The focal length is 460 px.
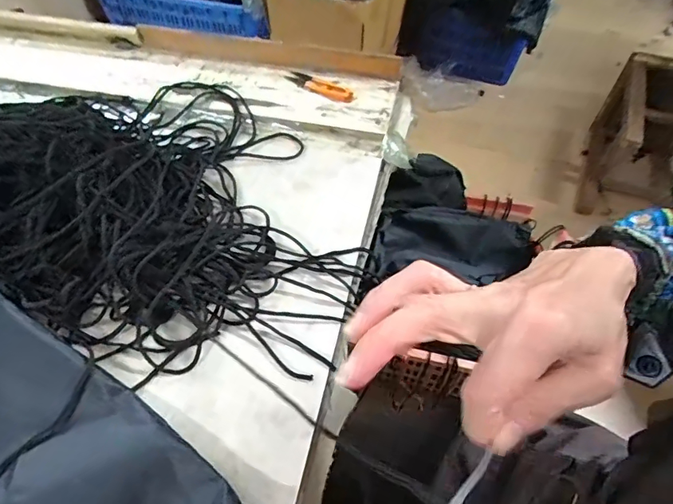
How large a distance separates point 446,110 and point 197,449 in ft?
5.05

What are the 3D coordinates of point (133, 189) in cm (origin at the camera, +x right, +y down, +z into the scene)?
(-20.8, -6.4, 47.2)

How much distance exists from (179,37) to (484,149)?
1.17 m

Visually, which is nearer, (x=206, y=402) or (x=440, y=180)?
(x=206, y=402)

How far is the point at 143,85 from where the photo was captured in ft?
1.99

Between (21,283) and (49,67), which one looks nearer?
(21,283)

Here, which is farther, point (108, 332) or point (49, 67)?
point (49, 67)

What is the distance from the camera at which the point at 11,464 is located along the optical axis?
13.30 inches

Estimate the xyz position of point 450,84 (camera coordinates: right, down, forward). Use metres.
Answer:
(0.425, -0.623, 1.712)

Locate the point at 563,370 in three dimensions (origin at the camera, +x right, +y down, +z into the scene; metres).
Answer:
(0.105, 0.055, 0.214)

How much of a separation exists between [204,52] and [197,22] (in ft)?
3.15

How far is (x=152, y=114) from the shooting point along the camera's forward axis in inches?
23.01

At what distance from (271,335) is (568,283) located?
0.26 m

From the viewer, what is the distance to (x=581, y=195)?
4.521 feet

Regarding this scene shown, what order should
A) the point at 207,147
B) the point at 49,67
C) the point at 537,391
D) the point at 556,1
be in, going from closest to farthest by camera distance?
the point at 537,391 → the point at 207,147 → the point at 49,67 → the point at 556,1

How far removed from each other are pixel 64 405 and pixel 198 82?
0.42 meters

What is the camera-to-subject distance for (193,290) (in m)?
0.42

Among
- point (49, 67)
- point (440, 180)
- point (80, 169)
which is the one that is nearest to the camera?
point (80, 169)

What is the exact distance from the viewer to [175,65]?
0.63 metres

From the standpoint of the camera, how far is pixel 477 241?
1.01 meters

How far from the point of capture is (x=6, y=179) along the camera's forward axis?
1.433ft

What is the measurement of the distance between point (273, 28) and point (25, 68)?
92.4 centimetres

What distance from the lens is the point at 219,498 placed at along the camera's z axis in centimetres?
32.8
